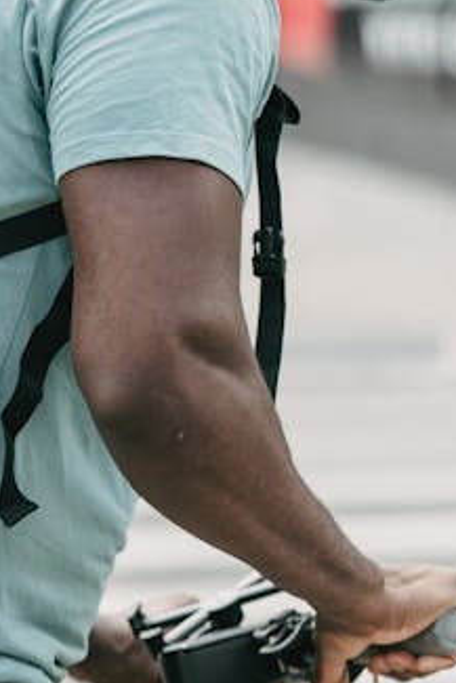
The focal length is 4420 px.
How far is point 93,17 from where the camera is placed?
10.9 feet

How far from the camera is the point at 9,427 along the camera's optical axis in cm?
350

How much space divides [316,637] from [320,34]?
34.5 meters

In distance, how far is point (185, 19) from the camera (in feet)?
10.8

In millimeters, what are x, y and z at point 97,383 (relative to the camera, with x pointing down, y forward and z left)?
(31, 3294, 97)

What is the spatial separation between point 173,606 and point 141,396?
131 cm

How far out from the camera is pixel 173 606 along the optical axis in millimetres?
4571

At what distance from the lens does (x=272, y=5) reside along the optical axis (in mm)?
3492

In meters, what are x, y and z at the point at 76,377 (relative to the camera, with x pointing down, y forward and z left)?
(0.03, 3.43, 0.12)

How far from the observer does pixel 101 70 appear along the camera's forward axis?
327cm

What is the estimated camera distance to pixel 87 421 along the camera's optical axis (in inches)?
146

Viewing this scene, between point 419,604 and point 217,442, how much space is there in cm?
60

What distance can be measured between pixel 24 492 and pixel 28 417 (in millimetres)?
107

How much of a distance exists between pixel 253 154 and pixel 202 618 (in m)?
0.74

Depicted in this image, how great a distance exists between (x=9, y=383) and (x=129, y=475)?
18 cm

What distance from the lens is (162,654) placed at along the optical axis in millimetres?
4149

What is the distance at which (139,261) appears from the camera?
3243 mm

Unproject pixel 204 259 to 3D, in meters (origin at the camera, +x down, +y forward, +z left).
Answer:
(-0.06, 3.26, 0.02)
